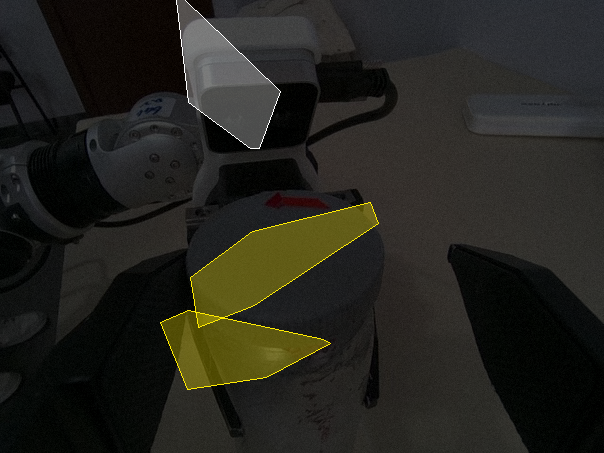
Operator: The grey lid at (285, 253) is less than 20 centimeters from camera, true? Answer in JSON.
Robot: {"result": true}
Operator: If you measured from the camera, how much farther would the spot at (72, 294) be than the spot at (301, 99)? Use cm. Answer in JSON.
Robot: {"result_cm": 19.5}
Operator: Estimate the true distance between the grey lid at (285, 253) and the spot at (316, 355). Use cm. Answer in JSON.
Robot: {"result_cm": 2.4}
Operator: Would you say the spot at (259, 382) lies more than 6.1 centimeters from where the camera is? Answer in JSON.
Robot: {"result": true}
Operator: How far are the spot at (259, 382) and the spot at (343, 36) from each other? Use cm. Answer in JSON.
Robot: {"result_cm": 122.1}
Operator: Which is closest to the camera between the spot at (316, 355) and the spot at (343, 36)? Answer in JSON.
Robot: {"result": "spot at (316, 355)"}
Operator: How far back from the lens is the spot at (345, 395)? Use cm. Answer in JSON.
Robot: {"result_cm": 9.7}
